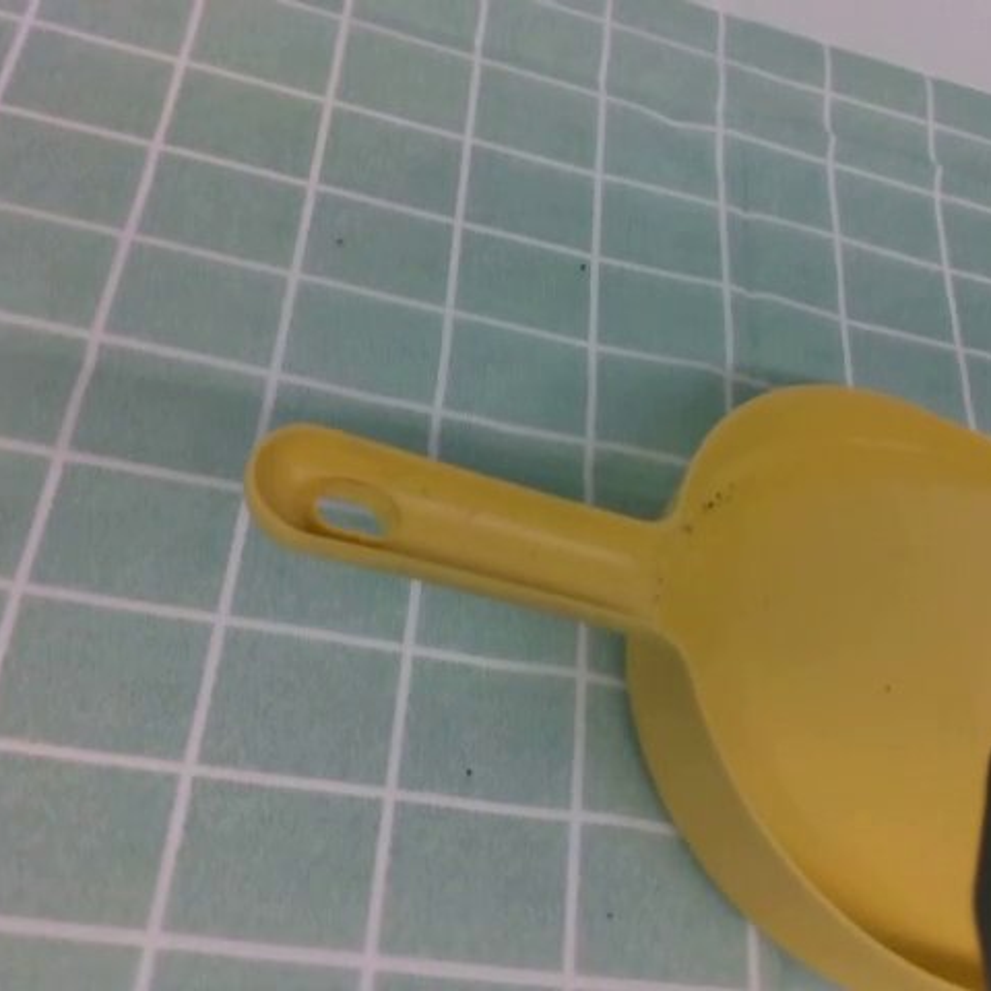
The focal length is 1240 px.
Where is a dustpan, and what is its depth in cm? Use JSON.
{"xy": [835, 608], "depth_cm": 41.1}
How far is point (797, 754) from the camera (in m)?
0.375
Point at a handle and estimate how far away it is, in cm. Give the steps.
Location: (457, 527)
Edge pixels: (246, 473), (655, 575)
Size in pixels = sqrt((655 - 246)**2 + (575 - 473)**2) = 422 px
Actual size ~ 10.9 cm
Distance = focal length * actual size / size in pixels = 1240 * 10.9 / 422 = 32.0 cm
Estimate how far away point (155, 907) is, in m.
0.303
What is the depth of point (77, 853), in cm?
30.4
